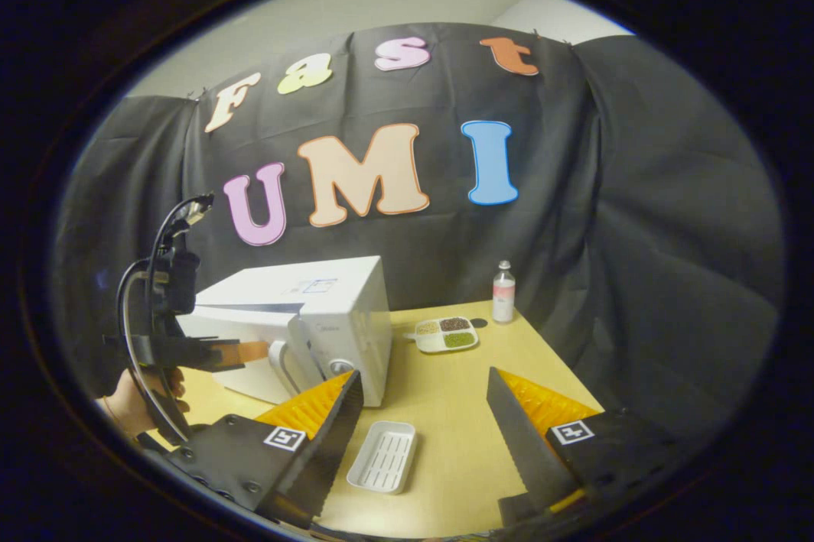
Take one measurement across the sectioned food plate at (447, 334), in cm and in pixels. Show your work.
True span ≈ 17.0 cm
Opposite edges: (411, 339), (476, 331)
Apparent span = √((476 - 411)² + (339 - 331)²) = 65 px
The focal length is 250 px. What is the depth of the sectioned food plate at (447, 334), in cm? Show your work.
Distance from the camera = focal length × true span / apparent span = 250 × 17.0 / 65 = 65.4 cm
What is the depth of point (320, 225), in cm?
70.3
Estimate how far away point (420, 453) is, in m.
0.285
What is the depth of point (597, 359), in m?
0.732
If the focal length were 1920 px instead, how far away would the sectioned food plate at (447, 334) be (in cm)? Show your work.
Distance from the camera = focal length × true span / apparent span = 1920 × 17.0 / 65 = 502.2 cm
